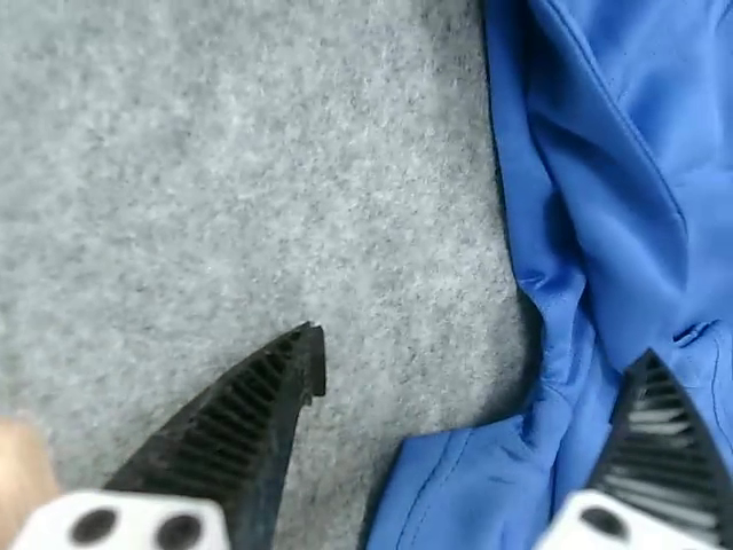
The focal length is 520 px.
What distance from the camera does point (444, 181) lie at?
0.140 metres

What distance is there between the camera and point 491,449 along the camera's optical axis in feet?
0.510

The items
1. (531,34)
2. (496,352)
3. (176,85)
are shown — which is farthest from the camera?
(496,352)

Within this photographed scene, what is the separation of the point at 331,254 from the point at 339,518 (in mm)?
74

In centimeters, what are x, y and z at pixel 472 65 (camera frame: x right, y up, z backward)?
(3.0, 5.3, -13.8)

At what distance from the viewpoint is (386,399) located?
0.145 meters

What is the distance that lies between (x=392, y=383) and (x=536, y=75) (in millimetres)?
91

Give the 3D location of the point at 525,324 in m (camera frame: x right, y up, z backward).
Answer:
(0.051, -0.017, -0.162)

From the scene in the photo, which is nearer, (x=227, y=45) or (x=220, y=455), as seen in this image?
(x=220, y=455)

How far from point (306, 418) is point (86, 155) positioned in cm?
8.0

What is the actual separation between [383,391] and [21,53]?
0.112 m

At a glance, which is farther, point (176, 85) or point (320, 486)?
point (320, 486)

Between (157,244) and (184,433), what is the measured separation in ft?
0.138

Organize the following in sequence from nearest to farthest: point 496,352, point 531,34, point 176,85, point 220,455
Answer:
point 220,455 → point 176,85 → point 531,34 → point 496,352

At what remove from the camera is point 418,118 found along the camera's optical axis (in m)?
0.134

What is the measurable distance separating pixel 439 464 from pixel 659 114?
122 mm

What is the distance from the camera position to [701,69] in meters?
0.156

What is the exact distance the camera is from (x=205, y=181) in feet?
0.376

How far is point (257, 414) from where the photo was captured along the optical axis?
0.099 metres

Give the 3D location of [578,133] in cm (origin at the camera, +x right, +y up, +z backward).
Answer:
(5.6, 3.4, -13.2)

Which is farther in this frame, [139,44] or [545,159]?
[545,159]

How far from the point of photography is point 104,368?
0.112 m

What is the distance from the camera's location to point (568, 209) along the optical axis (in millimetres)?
144
